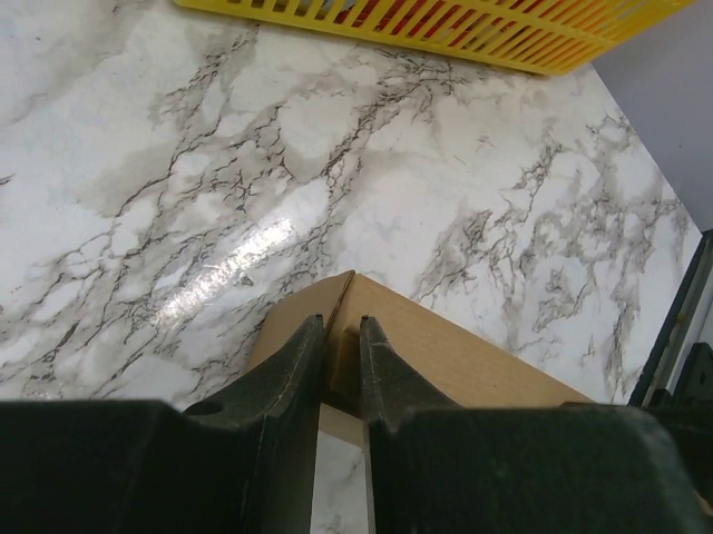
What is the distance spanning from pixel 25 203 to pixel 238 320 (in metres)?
0.112

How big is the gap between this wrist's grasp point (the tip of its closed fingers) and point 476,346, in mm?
59

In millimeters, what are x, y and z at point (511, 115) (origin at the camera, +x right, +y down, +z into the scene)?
(141, -145, 401)

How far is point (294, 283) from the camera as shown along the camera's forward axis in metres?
0.253

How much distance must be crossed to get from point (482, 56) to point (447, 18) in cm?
7.3

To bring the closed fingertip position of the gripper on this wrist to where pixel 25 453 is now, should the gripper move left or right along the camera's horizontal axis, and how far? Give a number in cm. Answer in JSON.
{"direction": "left", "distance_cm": 1.8}

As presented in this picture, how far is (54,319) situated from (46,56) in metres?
0.135

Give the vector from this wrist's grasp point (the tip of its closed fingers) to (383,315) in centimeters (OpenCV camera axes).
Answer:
(1.5, -0.3, 1.2)

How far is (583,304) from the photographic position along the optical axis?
0.379 m

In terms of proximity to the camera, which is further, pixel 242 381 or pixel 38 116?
pixel 38 116

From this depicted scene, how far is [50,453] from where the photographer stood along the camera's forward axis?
31 mm

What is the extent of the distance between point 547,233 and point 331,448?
0.264 m

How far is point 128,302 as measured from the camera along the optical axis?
0.683ft

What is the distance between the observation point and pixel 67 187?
8.20 inches

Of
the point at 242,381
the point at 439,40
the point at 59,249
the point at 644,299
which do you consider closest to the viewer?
the point at 242,381

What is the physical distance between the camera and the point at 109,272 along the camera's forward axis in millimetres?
208

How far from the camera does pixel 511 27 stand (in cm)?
33.5

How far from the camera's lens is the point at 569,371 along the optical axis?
1.143 feet

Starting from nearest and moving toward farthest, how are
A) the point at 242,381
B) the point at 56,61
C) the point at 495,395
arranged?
the point at 242,381, the point at 495,395, the point at 56,61

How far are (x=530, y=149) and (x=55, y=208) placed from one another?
370 millimetres

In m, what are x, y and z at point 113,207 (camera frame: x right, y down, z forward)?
(-0.123, -0.032, 0.216)

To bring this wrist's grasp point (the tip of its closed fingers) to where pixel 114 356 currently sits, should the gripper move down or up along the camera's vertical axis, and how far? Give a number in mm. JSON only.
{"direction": "down", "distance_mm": 20}

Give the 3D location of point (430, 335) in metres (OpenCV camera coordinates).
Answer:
(0.027, 0.024, 0.166)

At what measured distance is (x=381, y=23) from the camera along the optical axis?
310 millimetres

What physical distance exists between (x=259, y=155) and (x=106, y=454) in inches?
9.84

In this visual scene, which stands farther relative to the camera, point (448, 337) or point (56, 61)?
point (56, 61)
